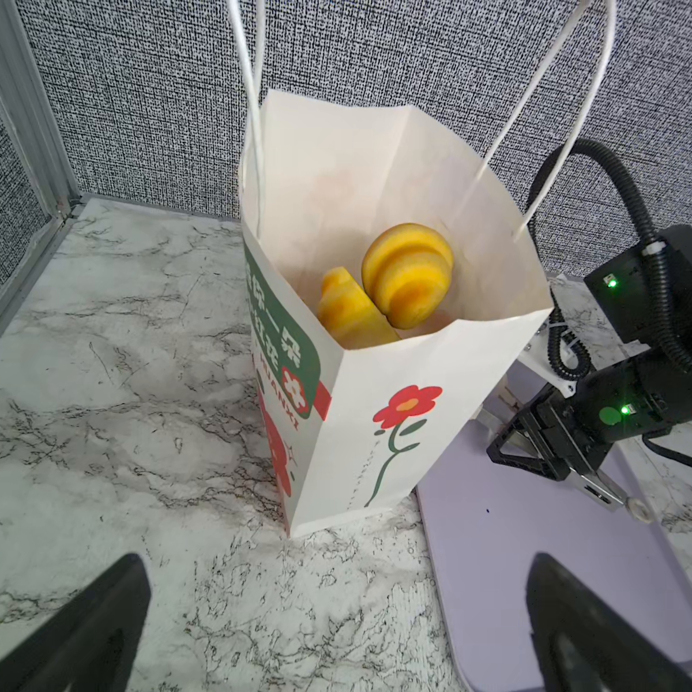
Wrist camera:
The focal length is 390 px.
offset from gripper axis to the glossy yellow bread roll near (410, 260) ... 5.1 cm to the right; 2.7 cm up
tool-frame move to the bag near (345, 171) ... 1.3 cm to the right; 7.0 cm up; 27.0 cm forward
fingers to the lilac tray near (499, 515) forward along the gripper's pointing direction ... 21.7 cm
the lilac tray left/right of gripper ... Right
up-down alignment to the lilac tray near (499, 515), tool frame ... 22.6 cm down
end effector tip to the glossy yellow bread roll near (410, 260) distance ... 18.5 cm
